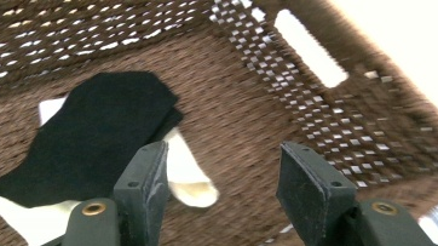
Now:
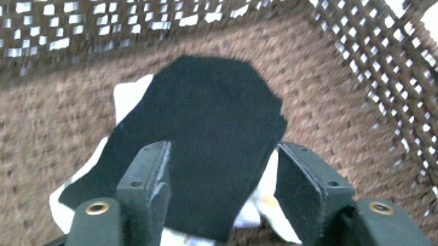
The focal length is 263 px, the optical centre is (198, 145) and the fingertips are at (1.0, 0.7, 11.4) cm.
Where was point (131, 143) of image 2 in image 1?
[49, 143]
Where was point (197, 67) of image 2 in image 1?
[110, 80]
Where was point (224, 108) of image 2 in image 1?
[124, 107]
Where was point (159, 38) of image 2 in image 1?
[85, 61]
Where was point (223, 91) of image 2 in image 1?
[126, 96]
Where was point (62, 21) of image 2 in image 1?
out of view
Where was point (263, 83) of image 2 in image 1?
[163, 86]
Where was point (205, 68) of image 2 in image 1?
[115, 80]
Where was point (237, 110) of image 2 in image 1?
[135, 108]
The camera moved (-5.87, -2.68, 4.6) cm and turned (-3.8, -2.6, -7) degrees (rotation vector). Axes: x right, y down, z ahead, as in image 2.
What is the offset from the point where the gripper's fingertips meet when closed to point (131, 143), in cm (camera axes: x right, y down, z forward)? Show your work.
Match in image 1: (49, 143)
Lens distortion: small
With the camera's turn undone = (49, 143) rotated by (3.8, 2.6, 7) degrees = (66, 109)
Parallax in x = 66 - 131 = -65 px
Pixels from centre = 66 - 198 = -132 px
Depth = (focal length * move right - pixels from centre * move ahead) / parallax = (263 * (-5.87) - (-132) * 4.6) / (-65) = (-1543.81 - (-607.2)) / (-65) = -936.61 / (-65) = 14.4 cm
Right of the camera = (x - centre x) * depth / focal length = (131 - 198) * 14.4 / 263 = -3.7 cm
Down from the camera = (y - centre y) * depth / focal length = (143 - 145) * 14.4 / 263 = -0.1 cm
Offset = (right, down, depth) - fingertips = (-3.7, -0.1, 14.4) - (1.0, 0.7, 11.4) = (-4.7, -0.8, 3.0) cm
Is that point where the fingertips would close? no
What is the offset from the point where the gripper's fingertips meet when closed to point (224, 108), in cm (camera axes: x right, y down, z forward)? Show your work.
Match in image 1: (124, 107)
Lens distortion: small
With the camera's turn undone = (124, 107) rotated by (3.8, 2.6, 7) degrees = (142, 81)
Parallax in x = 142 - 224 = -82 px
Pixels from centre = 142 - 198 = -56 px
Depth = (focal length * move right - pixels from centre * move ahead) / parallax = (263 * (-5.87) - (-56) * 4.6) / (-82) = (-1543.81 - (-257.6)) / (-82) = -1286.21 / (-82) = 15.7 cm
Right of the camera = (x - centre x) * depth / focal length = (224 - 198) * 15.7 / 263 = 1.6 cm
Down from the camera = (y - centre y) * depth / focal length = (108 - 145) * 15.7 / 263 = -2.2 cm
Offset = (right, down, depth) - fingertips = (1.6, -2.2, 15.7) - (1.0, 0.7, 11.4) = (0.6, -2.9, 4.3) cm
Is that point where the fingertips would close? no
